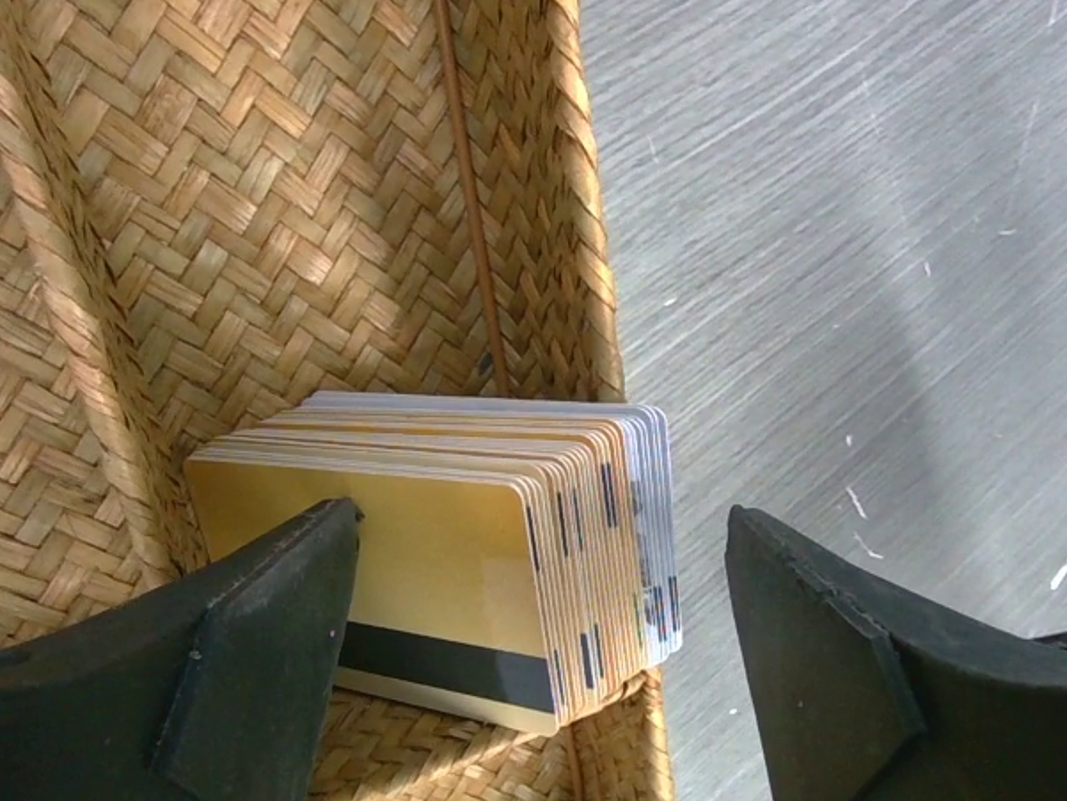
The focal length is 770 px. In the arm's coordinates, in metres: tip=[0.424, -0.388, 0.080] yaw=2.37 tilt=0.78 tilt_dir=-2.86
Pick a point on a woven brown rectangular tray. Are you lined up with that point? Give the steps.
Woven brown rectangular tray: at (178, 206)
Spot straight below the gripper: (535, 515)
Offset right in the image ≈ -0.057 m
Offset up in the image ≈ 0.059 m
Image right, in the arm's axes = (cos(yaw), sin(yaw)) = (cos(2.37), sin(2.37)) = (-0.717, 0.697)
Image up, in the arm's axes = (-sin(yaw), cos(yaw)) = (-0.697, -0.717)
Move = offset right * image right + offset up * image up = -0.057 * (-0.717, 0.697) + 0.059 * (-0.697, -0.717) = (0.000, -0.082) m
New position = tip + move = (0.424, -0.388) + (0.000, -0.082) = (0.424, -0.470) m
Length of the move = sqrt(0.000^2 + (-0.082)^2) = 0.082 m
Lined up (within 0.02 m)? 0.082 >= 0.02, so no
